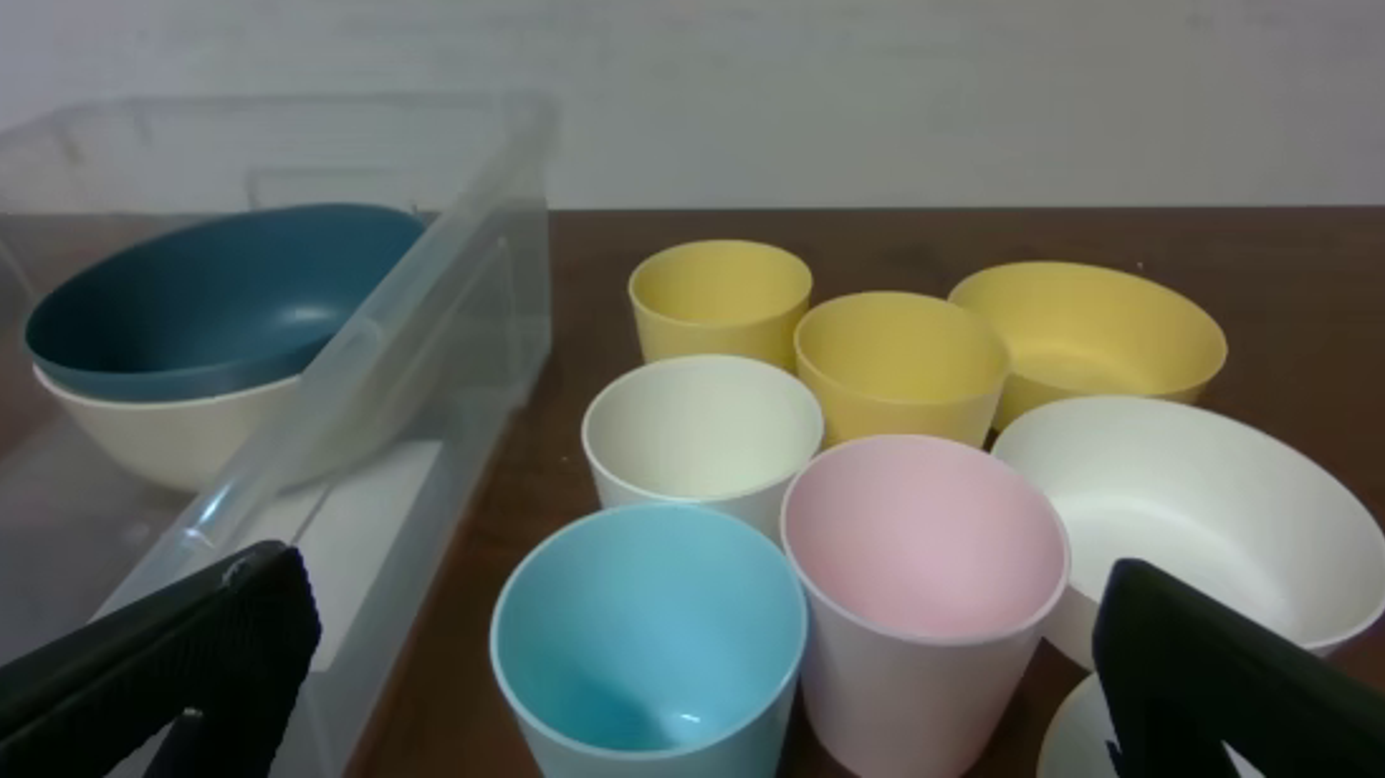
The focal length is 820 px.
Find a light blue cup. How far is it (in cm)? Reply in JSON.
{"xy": [653, 602], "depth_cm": 24.4}
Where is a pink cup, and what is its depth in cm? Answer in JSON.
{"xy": [928, 551], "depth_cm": 26.1}
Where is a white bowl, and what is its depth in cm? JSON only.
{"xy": [1181, 491], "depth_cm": 32.2}
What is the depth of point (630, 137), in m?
0.600
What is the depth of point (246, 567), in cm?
8.2
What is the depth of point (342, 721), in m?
0.249
